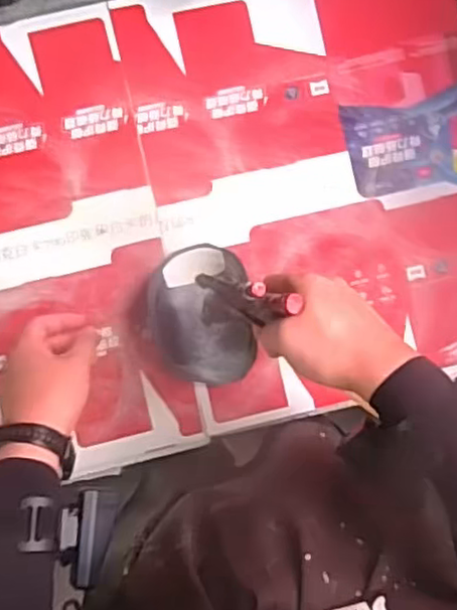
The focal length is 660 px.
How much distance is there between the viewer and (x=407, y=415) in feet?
1.427

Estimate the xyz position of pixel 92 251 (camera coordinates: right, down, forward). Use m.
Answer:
(-0.140, -0.059, 0.709)

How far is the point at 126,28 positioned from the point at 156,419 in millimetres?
408

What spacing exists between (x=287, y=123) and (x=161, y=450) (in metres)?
0.371

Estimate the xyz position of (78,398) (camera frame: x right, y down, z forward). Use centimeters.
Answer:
(-11.8, 7.2, 55.2)

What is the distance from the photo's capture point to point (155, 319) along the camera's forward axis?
682 millimetres

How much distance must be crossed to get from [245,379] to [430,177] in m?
0.297

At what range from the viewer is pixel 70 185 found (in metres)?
0.710

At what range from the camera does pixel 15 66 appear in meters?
0.702

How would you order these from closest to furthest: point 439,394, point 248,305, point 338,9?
1. point 439,394
2. point 248,305
3. point 338,9

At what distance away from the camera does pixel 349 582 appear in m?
0.431

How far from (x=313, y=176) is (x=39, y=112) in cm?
29.5

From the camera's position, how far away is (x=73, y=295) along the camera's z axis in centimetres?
70.4

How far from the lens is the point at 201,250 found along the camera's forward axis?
0.699 m

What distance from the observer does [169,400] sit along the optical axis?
27.88 inches

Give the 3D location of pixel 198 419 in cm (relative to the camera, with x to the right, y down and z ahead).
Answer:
(-2.8, 11.8, 71.5)

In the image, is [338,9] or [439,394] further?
[338,9]

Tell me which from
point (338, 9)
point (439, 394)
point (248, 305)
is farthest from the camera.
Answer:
point (338, 9)

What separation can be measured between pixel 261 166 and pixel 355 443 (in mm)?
338

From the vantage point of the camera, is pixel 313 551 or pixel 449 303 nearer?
pixel 313 551

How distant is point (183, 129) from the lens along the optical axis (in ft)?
2.304

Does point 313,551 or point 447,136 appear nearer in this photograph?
point 313,551

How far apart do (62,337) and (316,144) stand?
326 millimetres
